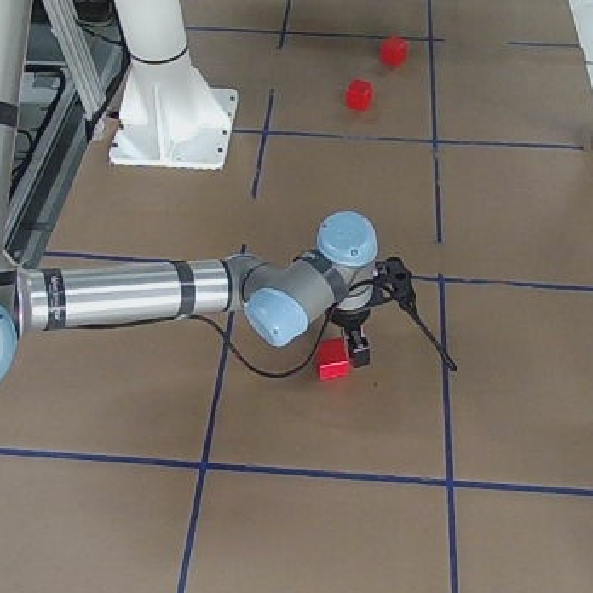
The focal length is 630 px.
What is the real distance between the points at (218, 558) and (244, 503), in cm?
8.7
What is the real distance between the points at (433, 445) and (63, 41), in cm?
107.0
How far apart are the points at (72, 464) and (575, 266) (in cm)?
100.0
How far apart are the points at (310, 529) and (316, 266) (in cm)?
42.7
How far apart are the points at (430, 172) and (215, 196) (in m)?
0.48
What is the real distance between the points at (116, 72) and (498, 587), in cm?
124.0
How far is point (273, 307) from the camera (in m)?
0.78
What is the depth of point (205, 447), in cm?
104.0
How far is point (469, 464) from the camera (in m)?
1.03
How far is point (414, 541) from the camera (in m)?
0.96
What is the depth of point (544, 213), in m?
1.34
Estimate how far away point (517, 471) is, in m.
1.02
